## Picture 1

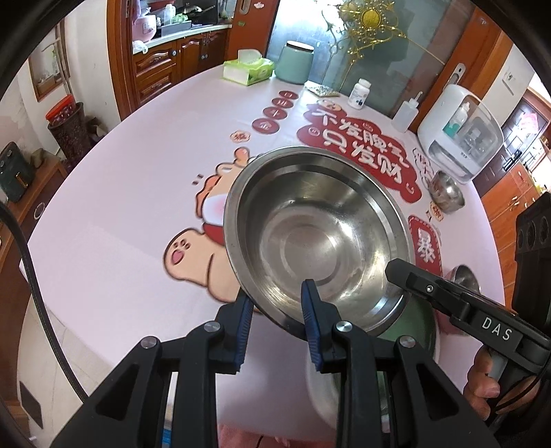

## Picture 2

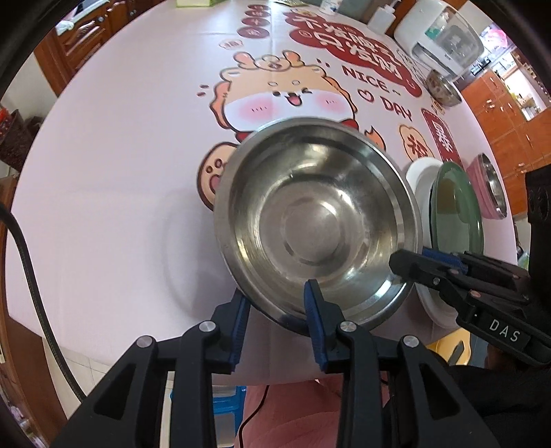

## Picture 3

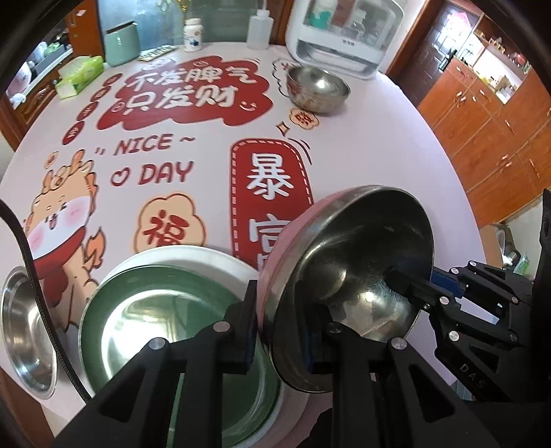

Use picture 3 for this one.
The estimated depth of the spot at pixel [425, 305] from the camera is 0.106 m.
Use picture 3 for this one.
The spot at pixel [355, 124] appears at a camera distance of 0.333 m.
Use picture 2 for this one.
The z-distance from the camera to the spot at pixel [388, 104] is 0.254 m.
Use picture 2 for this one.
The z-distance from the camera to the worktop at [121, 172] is 0.150 m.
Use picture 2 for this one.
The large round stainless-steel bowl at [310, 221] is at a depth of 0.176 m.
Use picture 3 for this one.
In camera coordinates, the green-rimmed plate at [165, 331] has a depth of 0.156 m.
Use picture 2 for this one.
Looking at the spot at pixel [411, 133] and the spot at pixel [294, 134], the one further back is the spot at pixel [411, 133].
